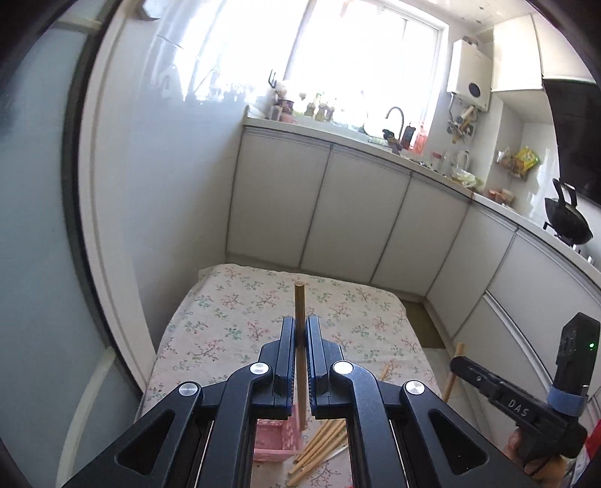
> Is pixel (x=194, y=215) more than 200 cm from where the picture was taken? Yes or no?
No
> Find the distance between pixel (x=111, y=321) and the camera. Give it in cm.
19.9 cm
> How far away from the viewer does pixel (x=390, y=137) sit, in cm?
119.4 cm
